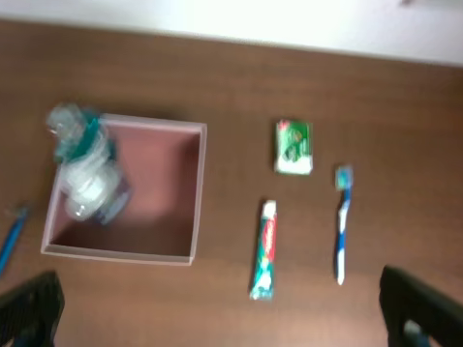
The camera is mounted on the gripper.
Input: tell me up or down in the wrist image to point at the toothpaste tube at pixel (262, 292)
Return JSON.
Output: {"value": "down"}
Input: How far ahead of the fingertips, in the direction they point, is the toothpaste tube at pixel (262, 292)? (in centimetres) Round it. Return JSON.
Output: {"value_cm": 29}
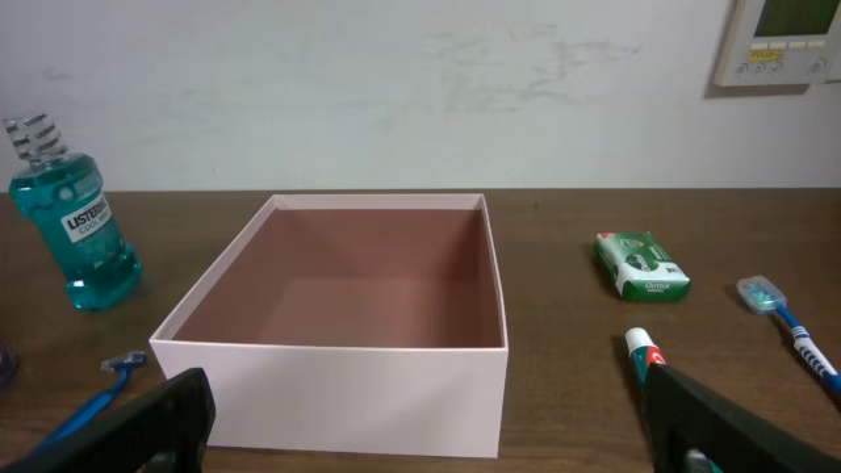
Input: How far ahead of the fingertips, in the direction they point, is the toothbrush at pixel (760, 294)? (in centimetres) Round it. Return JSON.
Output: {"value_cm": 24}
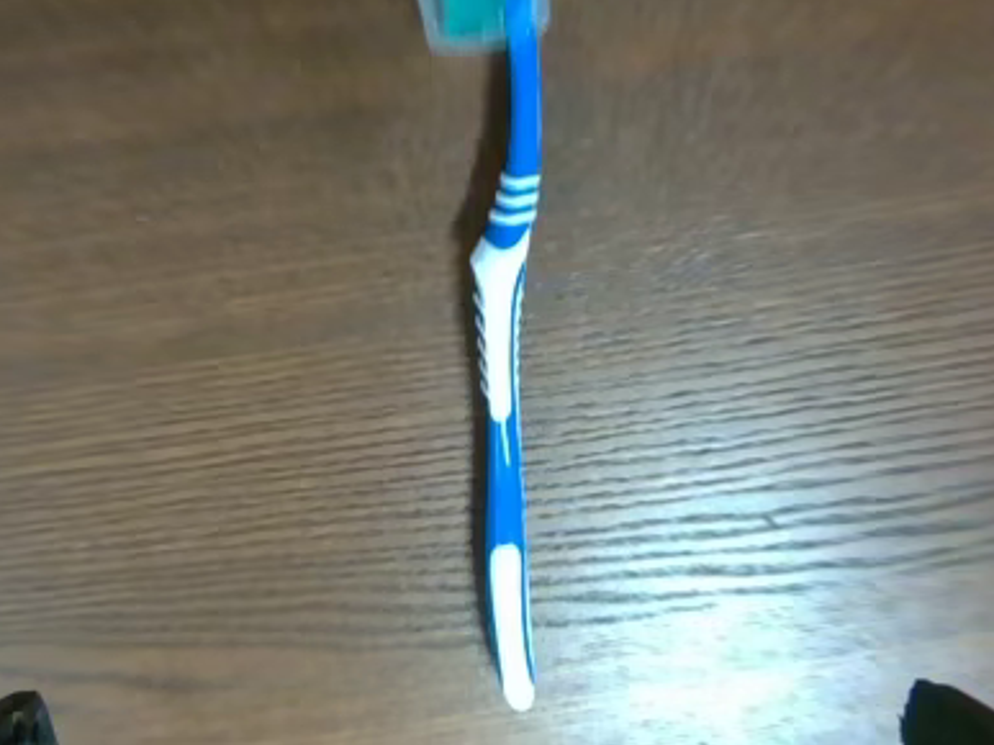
Input: How far ahead of the fingertips, in the direction they point, is the toothbrush at pixel (502, 247)? (in centimetres) Round it. Return JSON.
Output: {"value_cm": 10}
